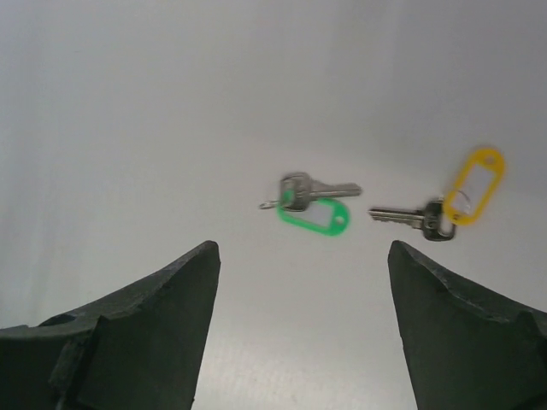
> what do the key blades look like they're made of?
They look like silvery metal.
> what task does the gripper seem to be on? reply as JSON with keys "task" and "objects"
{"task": "probably picking up keys from a flat surface", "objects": ["key with green tag", "key with yellow tag"]}
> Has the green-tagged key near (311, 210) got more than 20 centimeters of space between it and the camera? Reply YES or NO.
YES.
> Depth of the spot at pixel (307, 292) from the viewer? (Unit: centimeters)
24.3 centimeters.
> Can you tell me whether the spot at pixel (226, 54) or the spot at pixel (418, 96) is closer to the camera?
The spot at pixel (418, 96).
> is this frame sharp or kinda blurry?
It's a bit soft and blurry, with fairly even, dim lighting.
